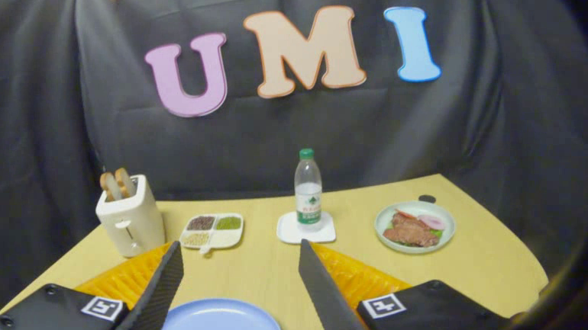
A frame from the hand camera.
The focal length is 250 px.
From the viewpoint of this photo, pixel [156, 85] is 28 inches away.
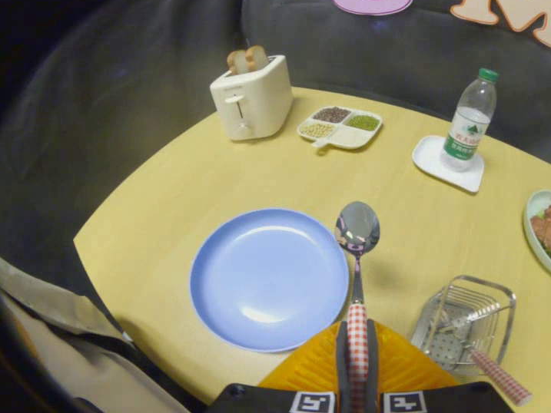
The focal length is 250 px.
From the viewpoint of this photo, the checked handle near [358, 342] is 4 inches away.
